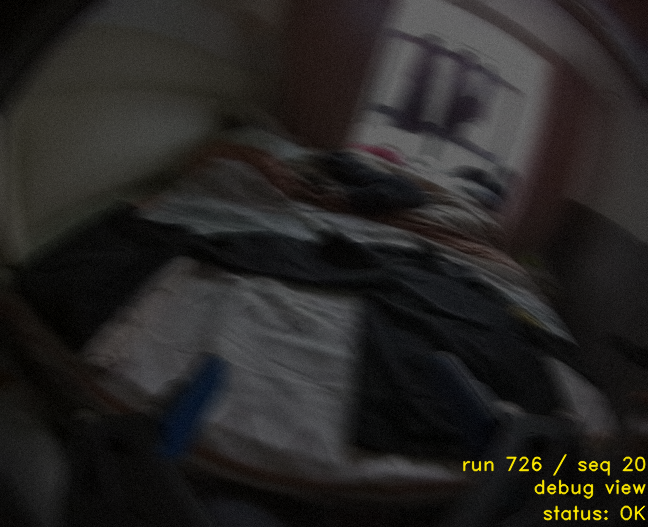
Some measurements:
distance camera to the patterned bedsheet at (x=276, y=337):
37 centimetres
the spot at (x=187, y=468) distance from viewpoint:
19 centimetres
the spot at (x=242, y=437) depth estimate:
22 centimetres
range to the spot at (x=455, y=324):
48 centimetres
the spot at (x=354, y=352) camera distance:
38 centimetres
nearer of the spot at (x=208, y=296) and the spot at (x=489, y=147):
The spot at (x=208, y=296)
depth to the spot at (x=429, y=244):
89 centimetres
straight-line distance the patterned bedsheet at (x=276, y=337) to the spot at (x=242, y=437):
17 centimetres
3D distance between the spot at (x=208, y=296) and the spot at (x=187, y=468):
28 centimetres
